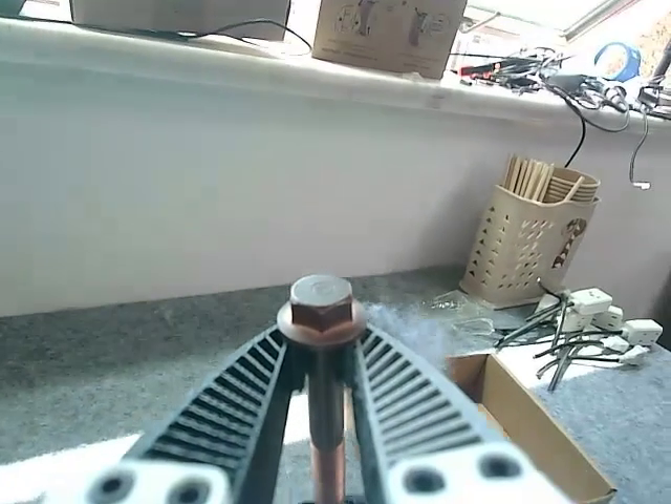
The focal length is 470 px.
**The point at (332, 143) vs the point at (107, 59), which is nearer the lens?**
The point at (107, 59)

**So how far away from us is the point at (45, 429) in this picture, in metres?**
Approx. 0.349 meters

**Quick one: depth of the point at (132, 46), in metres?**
Approx. 0.367 meters

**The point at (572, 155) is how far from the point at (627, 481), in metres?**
Approx. 0.472 meters

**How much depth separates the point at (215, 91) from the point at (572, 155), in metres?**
Approx. 0.269 meters

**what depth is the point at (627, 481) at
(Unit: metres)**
Approx. 0.408 meters

